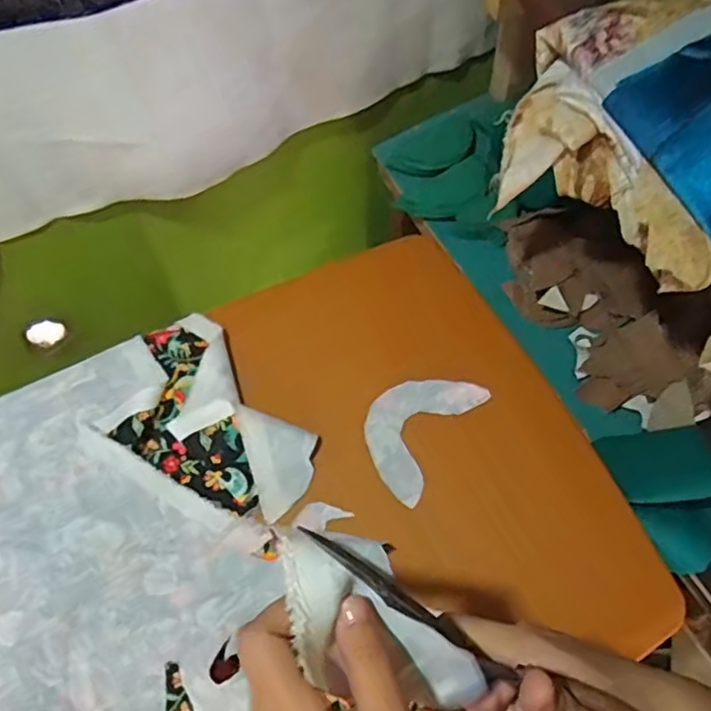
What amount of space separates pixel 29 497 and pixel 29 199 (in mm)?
376

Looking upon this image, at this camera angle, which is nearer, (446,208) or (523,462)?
(523,462)

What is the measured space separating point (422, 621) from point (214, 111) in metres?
0.65

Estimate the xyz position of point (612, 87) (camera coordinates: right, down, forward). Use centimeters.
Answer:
(20.0, -20.4, 51.3)

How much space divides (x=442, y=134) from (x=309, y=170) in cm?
24.4

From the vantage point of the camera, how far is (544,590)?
51.8cm

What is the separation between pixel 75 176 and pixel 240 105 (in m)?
0.20

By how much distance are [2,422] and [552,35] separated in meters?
0.58

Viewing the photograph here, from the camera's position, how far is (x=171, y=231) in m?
0.97

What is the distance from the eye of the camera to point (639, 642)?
0.49 m

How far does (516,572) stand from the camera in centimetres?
52.8

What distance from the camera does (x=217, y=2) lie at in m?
0.68

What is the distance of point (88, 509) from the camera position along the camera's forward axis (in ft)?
1.84

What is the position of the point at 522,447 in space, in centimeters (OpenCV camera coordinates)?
(15.7, 8.7, 58.8)

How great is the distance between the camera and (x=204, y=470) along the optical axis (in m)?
0.59

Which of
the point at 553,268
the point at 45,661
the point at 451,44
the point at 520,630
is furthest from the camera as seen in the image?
the point at 451,44

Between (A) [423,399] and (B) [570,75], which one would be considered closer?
(B) [570,75]

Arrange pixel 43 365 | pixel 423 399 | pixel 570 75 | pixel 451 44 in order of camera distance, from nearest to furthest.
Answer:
pixel 570 75
pixel 423 399
pixel 451 44
pixel 43 365

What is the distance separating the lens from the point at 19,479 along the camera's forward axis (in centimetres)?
58.4

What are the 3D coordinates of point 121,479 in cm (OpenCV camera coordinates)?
(-20.1, 11.1, 57.7)

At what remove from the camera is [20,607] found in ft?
1.71

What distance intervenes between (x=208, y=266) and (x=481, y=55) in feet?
1.60

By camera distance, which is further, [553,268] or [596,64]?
[553,268]
